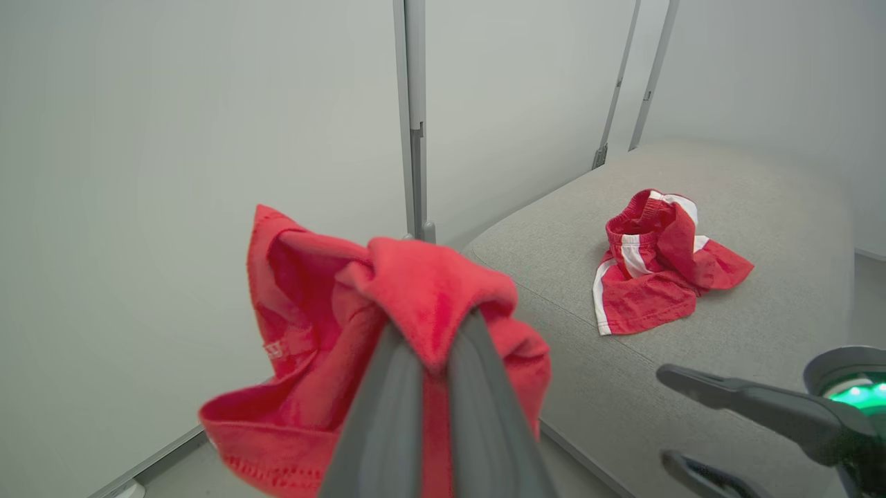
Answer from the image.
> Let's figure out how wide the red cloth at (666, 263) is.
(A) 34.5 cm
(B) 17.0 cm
B
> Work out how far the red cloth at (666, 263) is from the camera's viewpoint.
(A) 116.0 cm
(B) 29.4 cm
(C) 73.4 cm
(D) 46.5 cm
D
